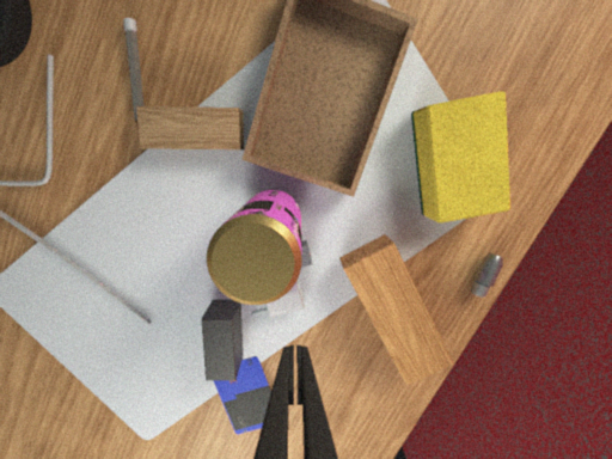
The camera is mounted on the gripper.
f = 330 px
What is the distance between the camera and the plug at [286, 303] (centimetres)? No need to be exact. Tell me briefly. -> The plug at [286, 303] is at a depth of 31 cm.
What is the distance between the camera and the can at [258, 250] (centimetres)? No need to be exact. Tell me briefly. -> The can at [258, 250] is at a depth of 18 cm.
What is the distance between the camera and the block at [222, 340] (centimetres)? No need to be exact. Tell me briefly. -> The block at [222, 340] is at a depth of 29 cm.
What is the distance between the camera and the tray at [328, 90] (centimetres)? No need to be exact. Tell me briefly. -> The tray at [328, 90] is at a depth of 28 cm.
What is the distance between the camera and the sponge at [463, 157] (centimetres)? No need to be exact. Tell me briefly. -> The sponge at [463, 157] is at a depth of 26 cm.
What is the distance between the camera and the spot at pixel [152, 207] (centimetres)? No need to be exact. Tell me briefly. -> The spot at pixel [152, 207] is at a depth of 31 cm.
